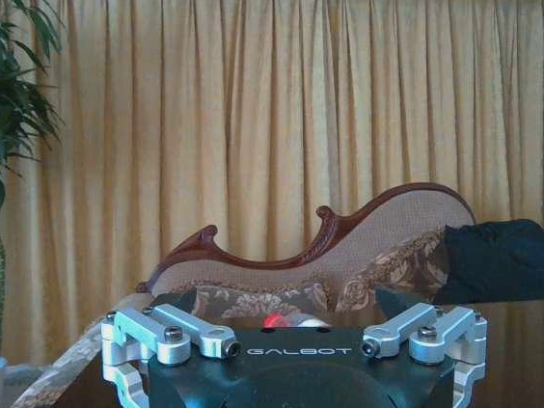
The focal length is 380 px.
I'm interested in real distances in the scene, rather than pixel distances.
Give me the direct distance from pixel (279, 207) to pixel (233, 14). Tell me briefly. Estimated: 1.23 m.
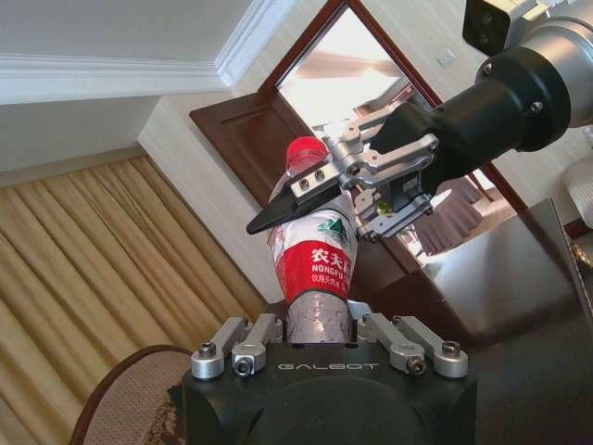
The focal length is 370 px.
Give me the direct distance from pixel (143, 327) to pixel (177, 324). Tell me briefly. Estimated: 0.24 m.
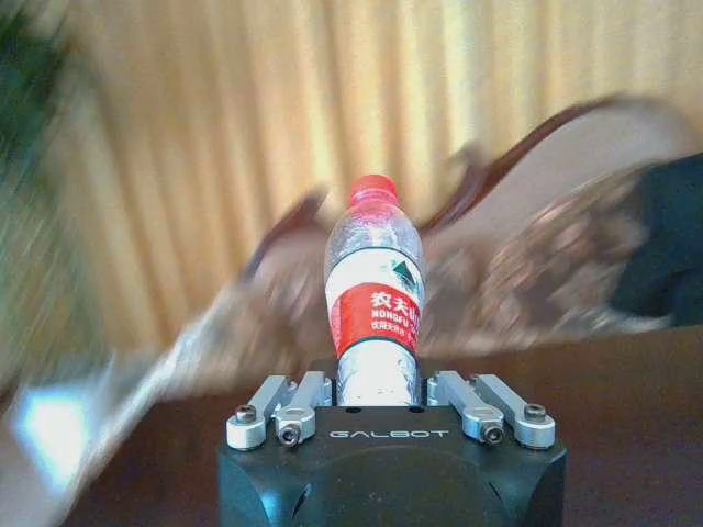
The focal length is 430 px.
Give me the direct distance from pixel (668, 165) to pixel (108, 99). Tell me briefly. Estimated: 2.19 m.
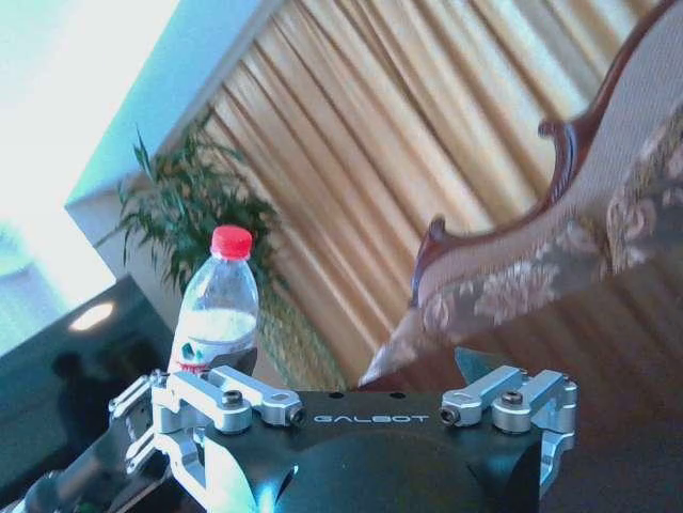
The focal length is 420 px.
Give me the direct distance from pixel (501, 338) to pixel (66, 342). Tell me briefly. Estimated: 2.37 m.
